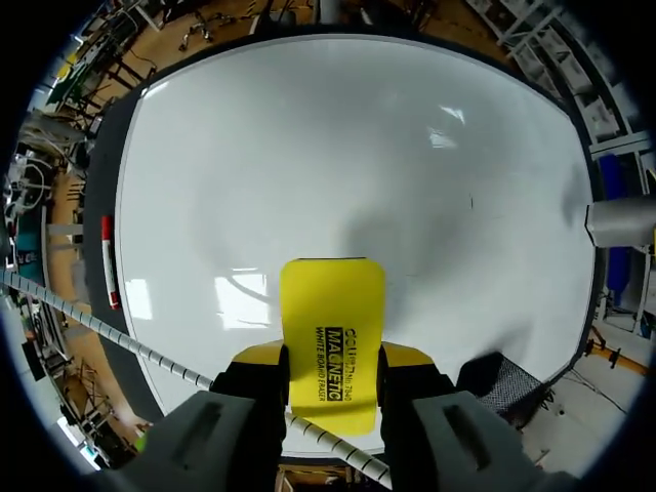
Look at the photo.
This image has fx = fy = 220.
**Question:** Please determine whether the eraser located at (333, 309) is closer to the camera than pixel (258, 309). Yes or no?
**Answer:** Yes

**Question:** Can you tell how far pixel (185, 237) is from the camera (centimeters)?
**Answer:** 18.8 cm

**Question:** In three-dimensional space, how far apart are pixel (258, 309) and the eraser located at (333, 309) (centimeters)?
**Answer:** 12.5 cm

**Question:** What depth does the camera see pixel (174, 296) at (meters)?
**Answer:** 0.191 m

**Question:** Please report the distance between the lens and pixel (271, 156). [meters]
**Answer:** 0.185 m

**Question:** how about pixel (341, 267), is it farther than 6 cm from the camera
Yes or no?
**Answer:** Yes

